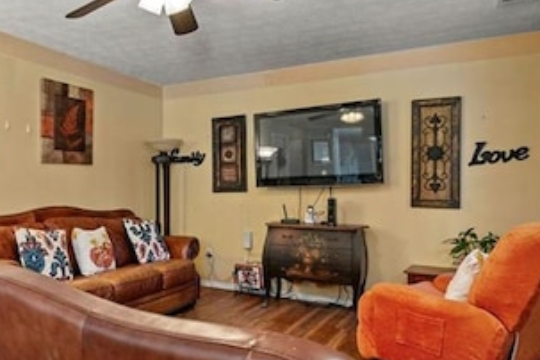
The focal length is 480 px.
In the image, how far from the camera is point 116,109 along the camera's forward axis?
482cm

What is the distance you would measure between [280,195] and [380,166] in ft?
3.38

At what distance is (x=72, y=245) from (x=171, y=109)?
245 cm

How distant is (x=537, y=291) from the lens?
8.46 ft

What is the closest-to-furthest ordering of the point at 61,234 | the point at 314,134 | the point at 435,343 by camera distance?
the point at 435,343, the point at 61,234, the point at 314,134

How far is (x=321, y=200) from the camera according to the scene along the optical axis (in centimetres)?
497

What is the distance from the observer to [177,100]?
5570mm

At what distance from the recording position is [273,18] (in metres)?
3.65

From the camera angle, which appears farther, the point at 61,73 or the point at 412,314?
the point at 61,73

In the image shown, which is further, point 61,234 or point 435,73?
point 435,73

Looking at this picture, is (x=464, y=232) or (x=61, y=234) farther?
(x=464, y=232)

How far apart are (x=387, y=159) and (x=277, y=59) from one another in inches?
54.5

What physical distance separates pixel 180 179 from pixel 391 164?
2247 millimetres

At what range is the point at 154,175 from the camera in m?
5.40

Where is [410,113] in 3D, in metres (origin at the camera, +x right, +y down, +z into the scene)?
(1.18, -0.60, 4.72)

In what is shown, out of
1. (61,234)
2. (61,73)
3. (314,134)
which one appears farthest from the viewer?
(314,134)

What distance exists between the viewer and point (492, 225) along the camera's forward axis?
177 inches

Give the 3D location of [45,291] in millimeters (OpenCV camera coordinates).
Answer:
(-407, 204, 794)

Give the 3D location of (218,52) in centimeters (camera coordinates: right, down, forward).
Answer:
(-51, -117, 439)

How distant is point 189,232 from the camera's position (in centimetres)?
550

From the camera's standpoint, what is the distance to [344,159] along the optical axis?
4730mm

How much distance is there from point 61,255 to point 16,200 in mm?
729

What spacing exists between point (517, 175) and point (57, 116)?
3887mm
